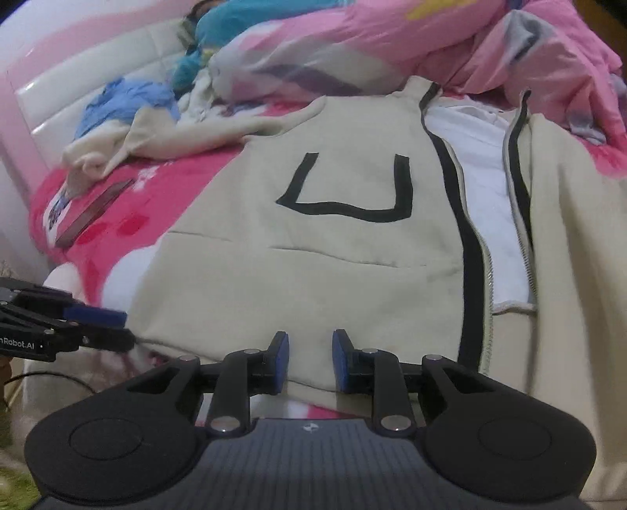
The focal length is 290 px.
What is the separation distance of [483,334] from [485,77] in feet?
1.727

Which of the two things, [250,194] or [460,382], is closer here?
[460,382]

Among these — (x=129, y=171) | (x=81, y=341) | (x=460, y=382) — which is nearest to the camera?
(x=460, y=382)

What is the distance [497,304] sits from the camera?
15.5 centimetres

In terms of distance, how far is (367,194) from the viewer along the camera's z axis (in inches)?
9.97

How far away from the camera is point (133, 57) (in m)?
0.790

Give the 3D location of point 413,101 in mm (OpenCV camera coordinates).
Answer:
(163, -270, 399)

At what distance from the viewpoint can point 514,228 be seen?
0.194m

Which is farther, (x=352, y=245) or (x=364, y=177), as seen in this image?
(x=364, y=177)

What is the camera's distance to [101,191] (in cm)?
39.7

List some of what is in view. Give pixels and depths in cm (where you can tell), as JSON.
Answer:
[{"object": "white padded headboard", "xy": [98, 67]}, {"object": "pink quilt", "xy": [392, 43], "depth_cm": 36.7}, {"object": "beige zip jacket", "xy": [314, 275], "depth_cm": 19.1}, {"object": "blue garment", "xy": [125, 102], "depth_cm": 44.8}]

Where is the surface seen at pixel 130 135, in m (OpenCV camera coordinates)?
(-0.363, -0.260, 0.448)

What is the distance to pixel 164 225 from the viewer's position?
281 millimetres

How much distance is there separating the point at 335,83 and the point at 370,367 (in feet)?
1.666

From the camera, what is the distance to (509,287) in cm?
16.1

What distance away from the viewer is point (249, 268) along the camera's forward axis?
0.652ft

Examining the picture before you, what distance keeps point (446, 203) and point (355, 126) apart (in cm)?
20.2

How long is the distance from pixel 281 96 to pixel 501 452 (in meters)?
0.643
